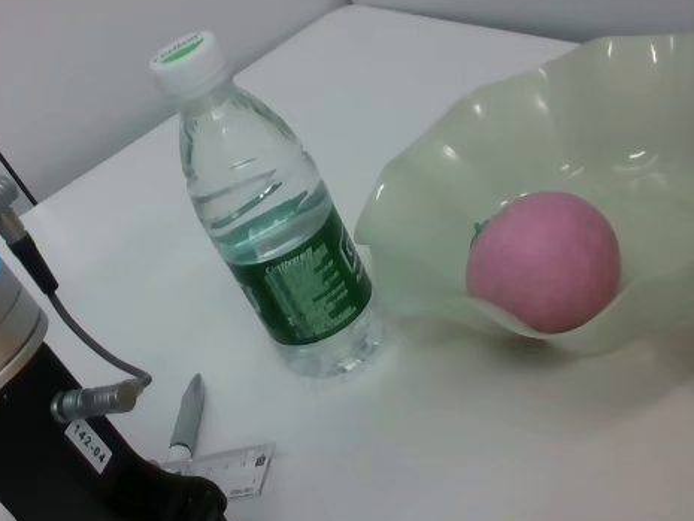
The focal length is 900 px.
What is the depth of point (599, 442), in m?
0.358
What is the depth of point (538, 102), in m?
0.489
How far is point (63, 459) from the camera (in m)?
0.296
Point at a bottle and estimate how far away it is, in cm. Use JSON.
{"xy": [261, 200], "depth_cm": 40.0}
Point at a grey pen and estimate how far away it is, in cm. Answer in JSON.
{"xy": [191, 403], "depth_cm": 47.5}
